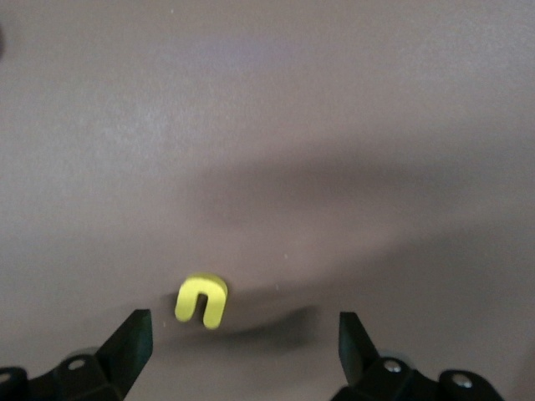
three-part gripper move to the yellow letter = Left by 0.018 m / up by 0.020 m / back by 0.005 m.
